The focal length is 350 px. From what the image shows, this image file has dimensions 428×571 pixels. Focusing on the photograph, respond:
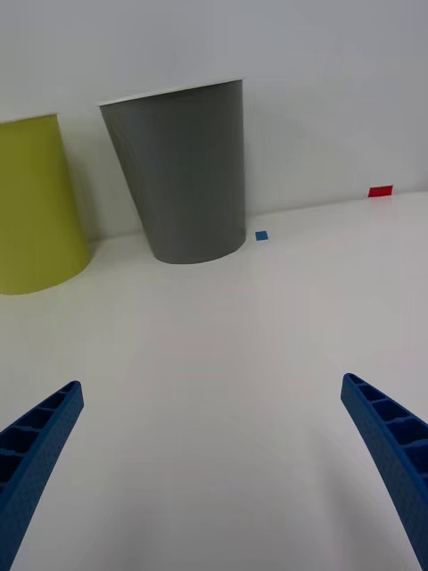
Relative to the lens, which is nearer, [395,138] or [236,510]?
[236,510]

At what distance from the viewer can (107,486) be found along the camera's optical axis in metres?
0.237

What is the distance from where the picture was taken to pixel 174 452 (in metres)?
0.252

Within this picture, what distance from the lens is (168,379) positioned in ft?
1.047

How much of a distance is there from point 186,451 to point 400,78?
0.638 m

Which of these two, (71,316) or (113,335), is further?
(71,316)

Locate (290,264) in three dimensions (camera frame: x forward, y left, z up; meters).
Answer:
(0.478, -0.106, 0.030)

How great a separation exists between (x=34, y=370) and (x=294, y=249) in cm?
37.1

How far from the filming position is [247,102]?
0.569 meters

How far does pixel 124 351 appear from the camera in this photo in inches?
14.35

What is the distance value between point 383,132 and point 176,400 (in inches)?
22.76

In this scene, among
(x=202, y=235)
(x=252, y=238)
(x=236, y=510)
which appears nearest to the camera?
(x=236, y=510)

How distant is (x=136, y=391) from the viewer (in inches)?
12.30

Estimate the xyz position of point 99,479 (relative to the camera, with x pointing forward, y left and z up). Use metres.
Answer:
(0.242, 0.079, -0.135)

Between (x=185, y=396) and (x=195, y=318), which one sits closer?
(x=185, y=396)

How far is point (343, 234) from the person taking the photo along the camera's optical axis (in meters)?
0.536

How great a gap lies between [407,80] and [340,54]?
12.4 centimetres

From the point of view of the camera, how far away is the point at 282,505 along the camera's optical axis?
210 millimetres

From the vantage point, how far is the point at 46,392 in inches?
12.91

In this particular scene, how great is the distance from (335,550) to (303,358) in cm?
15.2

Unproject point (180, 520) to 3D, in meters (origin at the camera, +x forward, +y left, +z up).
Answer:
(0.211, 0.020, -0.143)

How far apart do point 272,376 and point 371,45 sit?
0.542 m

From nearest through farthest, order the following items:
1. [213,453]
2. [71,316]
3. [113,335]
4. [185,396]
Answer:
1. [213,453]
2. [185,396]
3. [113,335]
4. [71,316]
